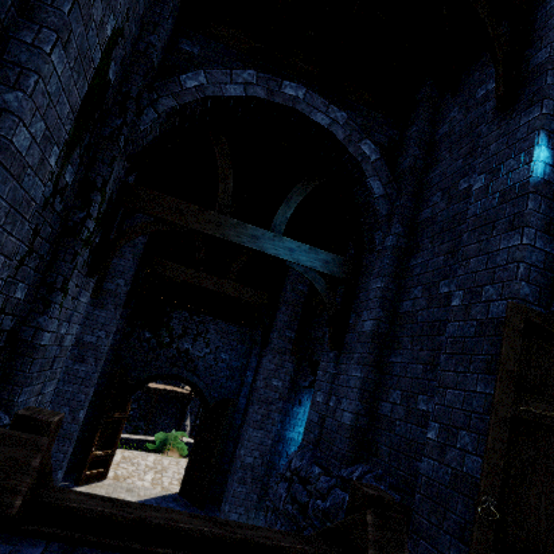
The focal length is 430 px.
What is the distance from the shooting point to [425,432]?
5.12 m

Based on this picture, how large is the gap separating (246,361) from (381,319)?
380 inches

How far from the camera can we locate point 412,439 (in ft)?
17.5

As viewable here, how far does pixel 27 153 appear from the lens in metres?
3.50

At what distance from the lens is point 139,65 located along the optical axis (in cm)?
652

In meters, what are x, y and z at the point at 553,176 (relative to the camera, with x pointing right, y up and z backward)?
(2.84, 1.03, -4.36)

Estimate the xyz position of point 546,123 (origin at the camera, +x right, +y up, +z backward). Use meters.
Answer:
(2.82, 1.61, -4.45)

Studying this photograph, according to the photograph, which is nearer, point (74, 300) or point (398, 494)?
point (398, 494)

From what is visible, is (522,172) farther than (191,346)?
No

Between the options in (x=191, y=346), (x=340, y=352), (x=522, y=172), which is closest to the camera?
(x=522, y=172)

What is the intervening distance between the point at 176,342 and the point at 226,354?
182cm

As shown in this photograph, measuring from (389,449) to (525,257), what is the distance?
3.12 m

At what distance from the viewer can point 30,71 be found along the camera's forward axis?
3246mm

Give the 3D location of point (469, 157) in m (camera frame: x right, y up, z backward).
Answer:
(2.77, 1.70, -6.12)

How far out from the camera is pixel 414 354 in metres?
5.88

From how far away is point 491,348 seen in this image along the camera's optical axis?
4.11m

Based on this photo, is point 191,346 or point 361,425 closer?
point 361,425

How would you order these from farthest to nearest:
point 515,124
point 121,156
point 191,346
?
point 191,346, point 121,156, point 515,124

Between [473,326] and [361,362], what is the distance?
2.53 m

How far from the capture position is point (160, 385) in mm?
36646

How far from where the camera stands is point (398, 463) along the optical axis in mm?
5441

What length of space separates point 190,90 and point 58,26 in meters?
3.62

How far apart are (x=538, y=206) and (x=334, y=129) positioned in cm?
396
